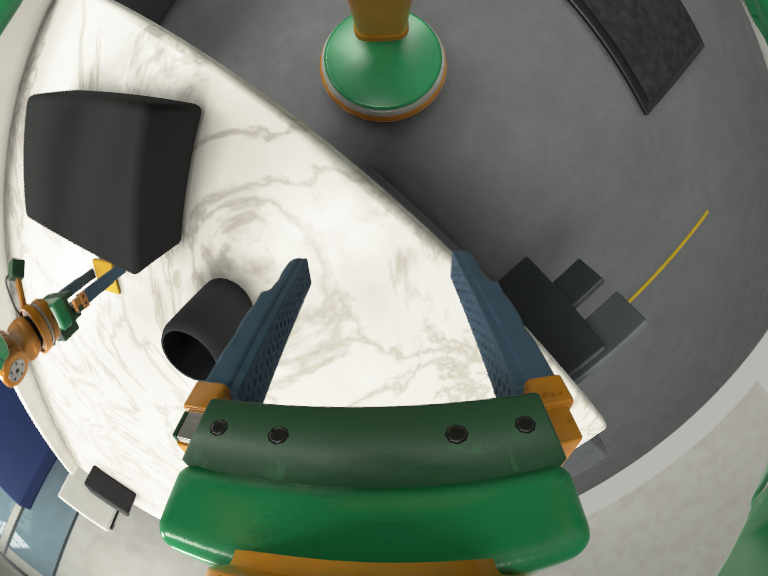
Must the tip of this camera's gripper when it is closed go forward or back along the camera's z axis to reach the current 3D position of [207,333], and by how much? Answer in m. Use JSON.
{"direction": "forward", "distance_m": 0.105}

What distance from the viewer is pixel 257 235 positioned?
0.325 metres

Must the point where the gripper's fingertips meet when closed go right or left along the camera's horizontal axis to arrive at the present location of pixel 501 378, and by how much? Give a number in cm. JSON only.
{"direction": "right", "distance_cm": 4.0}

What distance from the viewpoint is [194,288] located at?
14.25 inches

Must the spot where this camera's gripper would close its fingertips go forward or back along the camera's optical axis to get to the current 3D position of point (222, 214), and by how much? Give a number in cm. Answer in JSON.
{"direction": "forward", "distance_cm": 14.3}

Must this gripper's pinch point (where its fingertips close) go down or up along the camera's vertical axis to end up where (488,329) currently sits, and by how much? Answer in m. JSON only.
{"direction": "down", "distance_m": 0.027}

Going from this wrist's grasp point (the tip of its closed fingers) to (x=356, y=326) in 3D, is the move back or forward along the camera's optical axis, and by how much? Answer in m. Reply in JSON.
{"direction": "forward", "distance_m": 0.220}

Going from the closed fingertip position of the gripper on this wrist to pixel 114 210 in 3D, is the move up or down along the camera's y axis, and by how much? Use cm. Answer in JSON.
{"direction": "up", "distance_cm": 6.5}

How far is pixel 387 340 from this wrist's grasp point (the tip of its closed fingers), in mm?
246

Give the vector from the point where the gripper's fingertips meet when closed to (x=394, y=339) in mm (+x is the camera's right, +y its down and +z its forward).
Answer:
(17, 81, 231)

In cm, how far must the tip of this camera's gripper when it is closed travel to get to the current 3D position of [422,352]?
26.9

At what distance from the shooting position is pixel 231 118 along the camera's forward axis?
0.257 meters

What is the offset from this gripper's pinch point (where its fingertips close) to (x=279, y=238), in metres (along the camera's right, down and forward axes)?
(-0.119, -0.046, 0.160)

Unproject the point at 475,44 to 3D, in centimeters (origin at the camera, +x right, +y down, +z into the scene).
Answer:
(33.2, -88.4, 79.2)

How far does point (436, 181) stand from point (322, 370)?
875 millimetres

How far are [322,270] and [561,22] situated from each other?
133.9 centimetres

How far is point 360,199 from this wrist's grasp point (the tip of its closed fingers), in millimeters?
162

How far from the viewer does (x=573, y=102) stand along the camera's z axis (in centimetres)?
86.6

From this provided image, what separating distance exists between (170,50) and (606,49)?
1472mm

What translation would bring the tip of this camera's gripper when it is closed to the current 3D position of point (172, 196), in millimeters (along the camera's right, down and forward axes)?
(-233, -90, 95)
